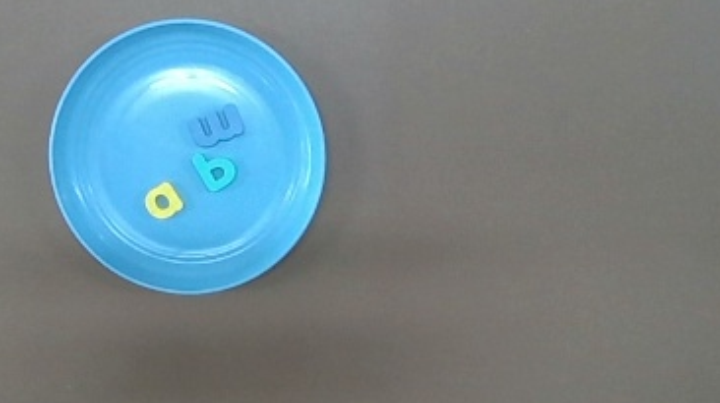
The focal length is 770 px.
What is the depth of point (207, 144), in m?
0.56
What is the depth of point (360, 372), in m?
0.60
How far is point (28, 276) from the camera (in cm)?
58.5
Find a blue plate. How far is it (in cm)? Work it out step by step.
Position in the image: (189, 150)
Edges: (50, 156), (323, 156)
Size in the image = 323 - 50 = 273 px
Actual size ≈ 19.6 cm
Depth = focal length × actual size / size in the image = 770 × 19.6 / 273 = 55.3 cm
